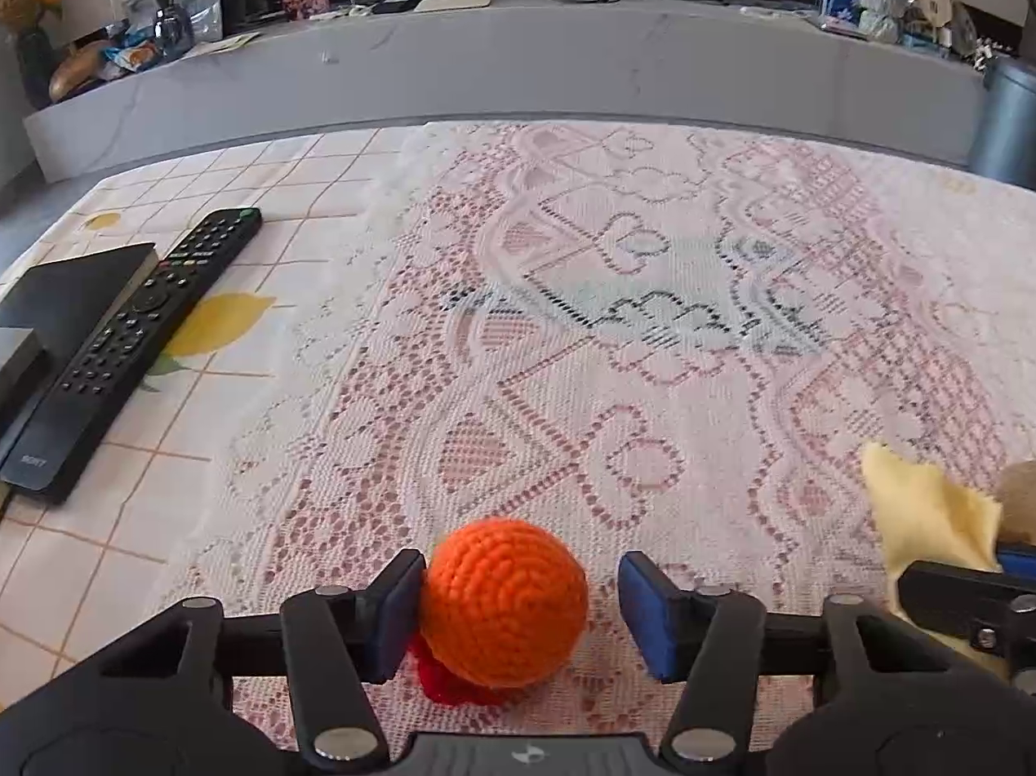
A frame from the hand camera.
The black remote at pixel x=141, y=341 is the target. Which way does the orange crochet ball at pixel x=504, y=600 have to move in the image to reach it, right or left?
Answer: left
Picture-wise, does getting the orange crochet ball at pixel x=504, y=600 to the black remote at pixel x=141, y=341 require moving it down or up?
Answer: up
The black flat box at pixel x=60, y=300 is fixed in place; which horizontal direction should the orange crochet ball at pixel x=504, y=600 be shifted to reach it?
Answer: left
